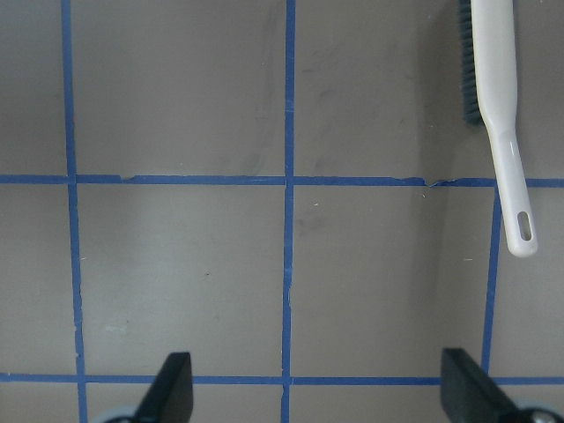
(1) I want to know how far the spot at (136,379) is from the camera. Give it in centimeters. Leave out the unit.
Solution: 49.0
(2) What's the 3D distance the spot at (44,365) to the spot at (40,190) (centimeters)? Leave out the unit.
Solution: 21.1
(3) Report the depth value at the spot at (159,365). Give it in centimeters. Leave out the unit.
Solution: 48.8
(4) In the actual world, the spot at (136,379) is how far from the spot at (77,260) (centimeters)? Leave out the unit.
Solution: 15.9
